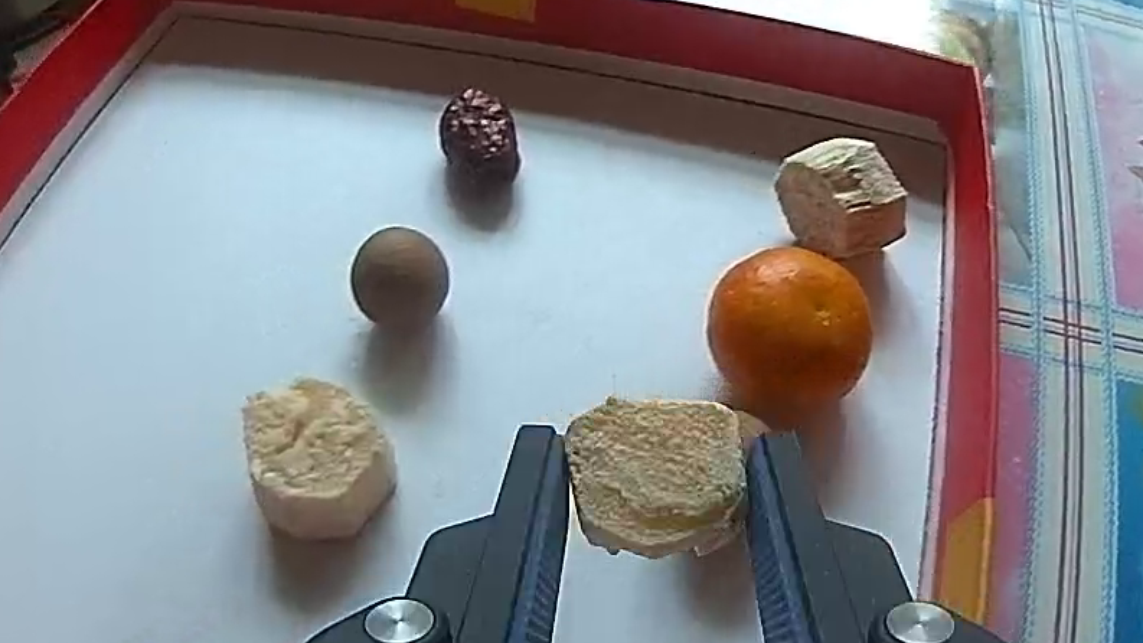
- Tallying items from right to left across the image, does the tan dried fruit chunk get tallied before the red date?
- yes
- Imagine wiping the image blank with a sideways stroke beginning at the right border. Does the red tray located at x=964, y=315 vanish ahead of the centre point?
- yes
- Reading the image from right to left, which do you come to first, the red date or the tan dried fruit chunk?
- the tan dried fruit chunk
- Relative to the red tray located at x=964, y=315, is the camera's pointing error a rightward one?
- no
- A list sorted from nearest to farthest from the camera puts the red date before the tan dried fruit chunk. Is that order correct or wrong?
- wrong
